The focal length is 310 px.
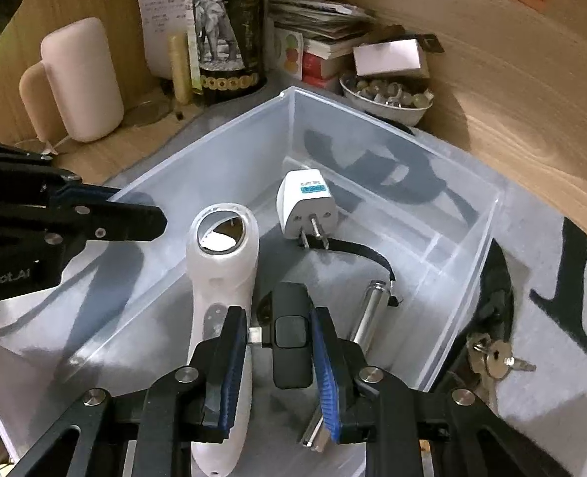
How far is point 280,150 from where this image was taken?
233 mm

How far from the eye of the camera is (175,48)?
1.003 ft

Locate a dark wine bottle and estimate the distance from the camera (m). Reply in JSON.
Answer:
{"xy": [229, 13], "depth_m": 0.221}

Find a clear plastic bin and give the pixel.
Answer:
(458, 291)

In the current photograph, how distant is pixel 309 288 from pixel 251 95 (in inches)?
8.40

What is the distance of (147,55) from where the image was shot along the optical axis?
1.154 feet

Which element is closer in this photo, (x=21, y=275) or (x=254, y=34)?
(x=21, y=275)

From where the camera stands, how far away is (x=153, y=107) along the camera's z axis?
0.37 metres

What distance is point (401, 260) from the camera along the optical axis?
0.21m

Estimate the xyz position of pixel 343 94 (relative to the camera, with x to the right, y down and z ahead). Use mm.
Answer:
(58, -163, 317)

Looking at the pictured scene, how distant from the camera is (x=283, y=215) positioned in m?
0.20

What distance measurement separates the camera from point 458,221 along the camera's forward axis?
0.18 meters

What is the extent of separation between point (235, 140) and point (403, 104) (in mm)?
200

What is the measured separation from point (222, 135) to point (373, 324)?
0.14 meters

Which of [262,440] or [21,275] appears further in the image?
[262,440]

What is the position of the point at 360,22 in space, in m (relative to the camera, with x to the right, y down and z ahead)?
(0.075, -0.232, 0.265)

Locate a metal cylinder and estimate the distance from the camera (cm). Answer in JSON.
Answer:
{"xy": [371, 316], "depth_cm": 16.6}

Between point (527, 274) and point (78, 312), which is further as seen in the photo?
point (527, 274)

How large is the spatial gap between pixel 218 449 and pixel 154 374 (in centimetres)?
6.2

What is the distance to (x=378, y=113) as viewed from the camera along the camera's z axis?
291mm

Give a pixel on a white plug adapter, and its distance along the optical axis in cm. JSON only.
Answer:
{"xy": [308, 206], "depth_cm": 18.8}

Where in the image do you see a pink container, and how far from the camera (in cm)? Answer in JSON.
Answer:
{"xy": [85, 77], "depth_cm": 25.0}
